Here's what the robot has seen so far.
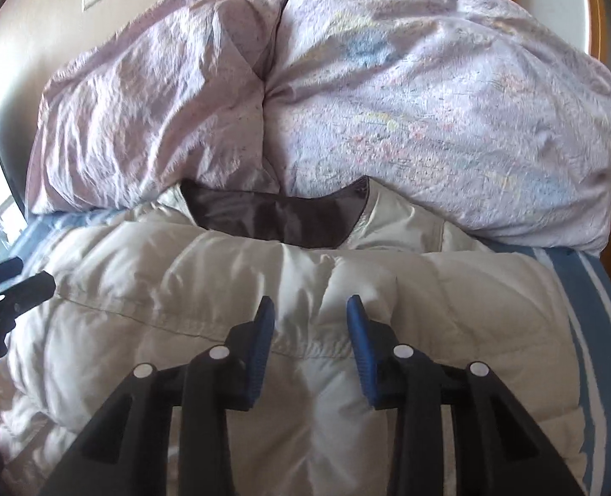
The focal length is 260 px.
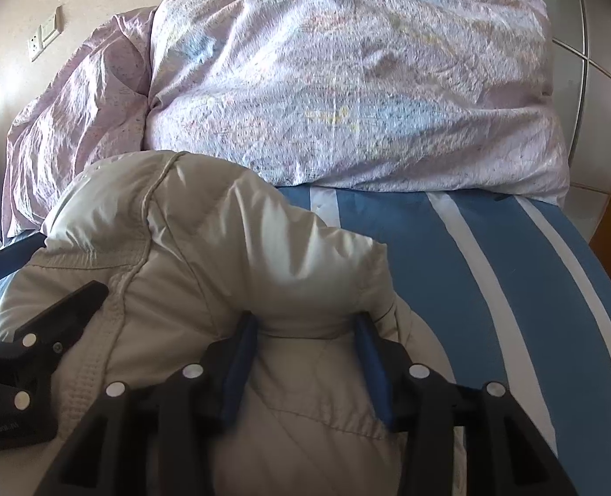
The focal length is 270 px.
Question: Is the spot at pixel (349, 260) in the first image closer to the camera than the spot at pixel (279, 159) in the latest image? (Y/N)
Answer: Y.

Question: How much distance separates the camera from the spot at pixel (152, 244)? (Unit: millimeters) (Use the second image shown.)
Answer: 113 millimeters.

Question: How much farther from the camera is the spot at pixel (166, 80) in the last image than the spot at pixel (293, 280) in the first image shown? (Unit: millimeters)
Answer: 137 millimeters.

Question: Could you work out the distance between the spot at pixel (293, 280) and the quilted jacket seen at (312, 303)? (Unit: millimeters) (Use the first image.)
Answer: 19 millimeters.

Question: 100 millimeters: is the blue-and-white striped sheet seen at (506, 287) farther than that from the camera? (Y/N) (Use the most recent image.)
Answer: Y.

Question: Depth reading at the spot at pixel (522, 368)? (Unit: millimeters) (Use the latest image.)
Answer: 120 millimeters.

